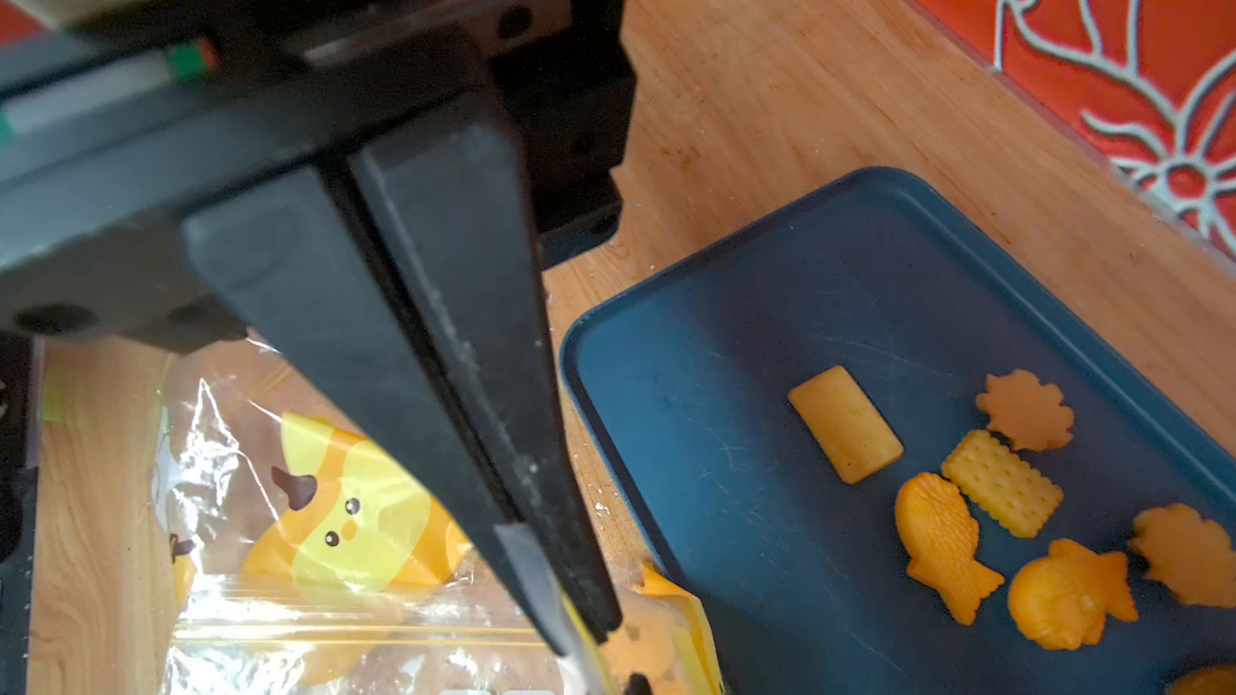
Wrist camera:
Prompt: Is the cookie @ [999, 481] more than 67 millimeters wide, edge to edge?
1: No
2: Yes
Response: 1

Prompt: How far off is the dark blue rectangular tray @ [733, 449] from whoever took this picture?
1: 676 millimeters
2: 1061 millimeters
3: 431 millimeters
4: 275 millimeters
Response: 4

